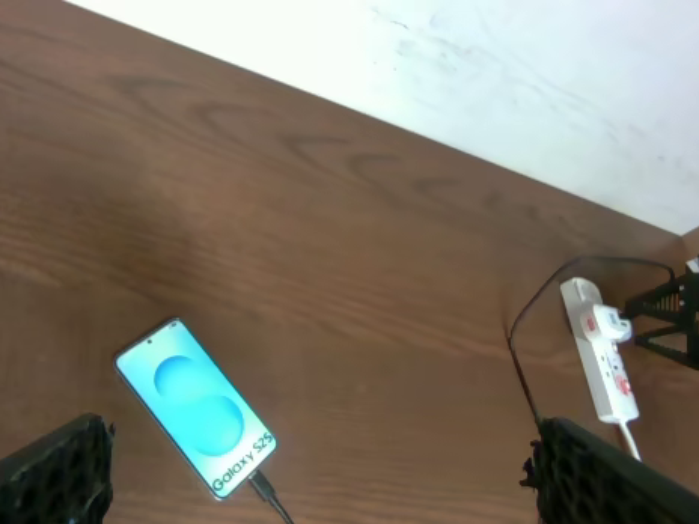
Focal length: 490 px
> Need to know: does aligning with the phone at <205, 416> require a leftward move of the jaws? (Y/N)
Y
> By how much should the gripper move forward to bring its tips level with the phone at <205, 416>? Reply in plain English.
Along the gripper's pointing direction, the phone at <205, 416> lies ahead of the fingertips by 24.2 centimeters.
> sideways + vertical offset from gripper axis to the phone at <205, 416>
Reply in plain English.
The alignment correction needed for the phone at <205, 416> in the gripper frame is 9.7 centimeters left and 21.5 centimeters down.
